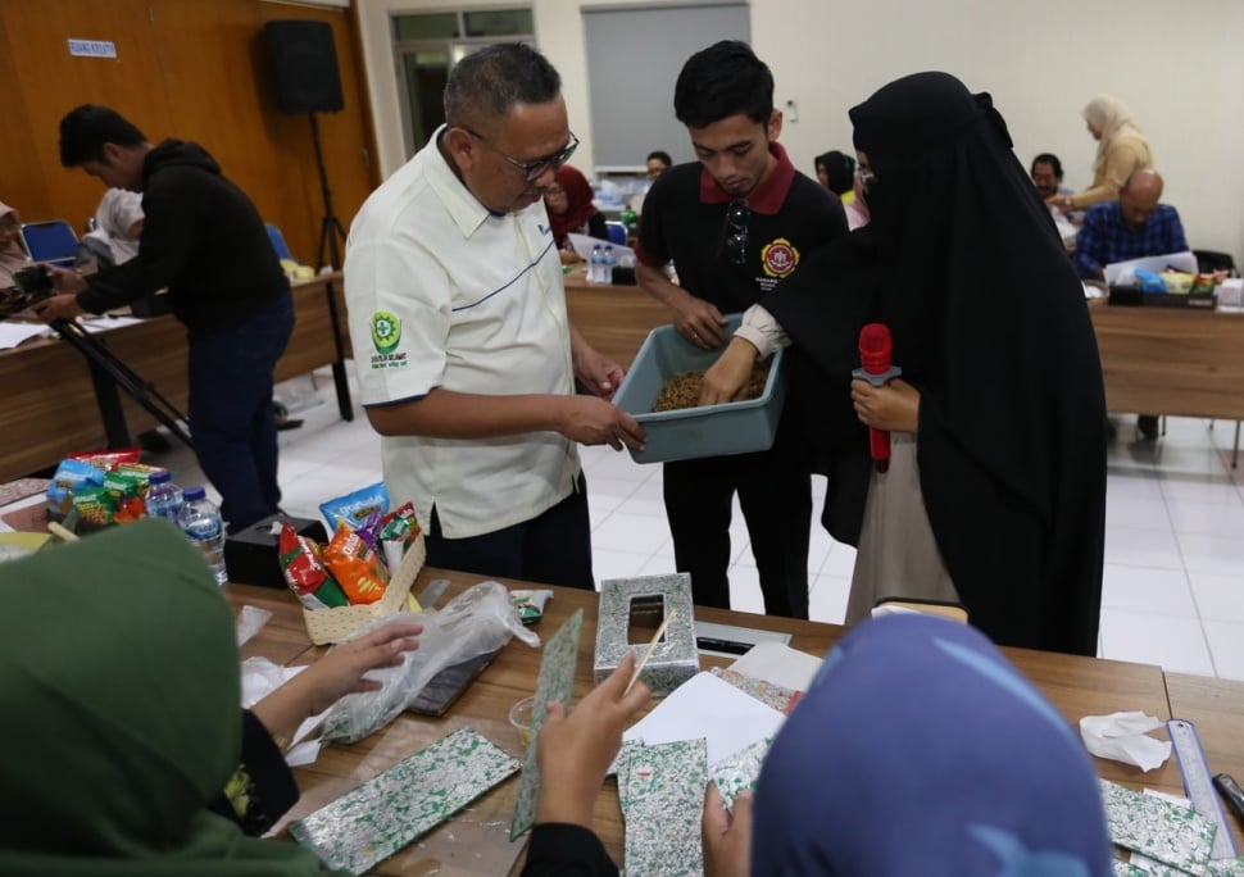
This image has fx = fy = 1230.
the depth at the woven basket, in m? 1.96 m
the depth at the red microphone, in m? 1.99 m
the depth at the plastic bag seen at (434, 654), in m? 1.84 m
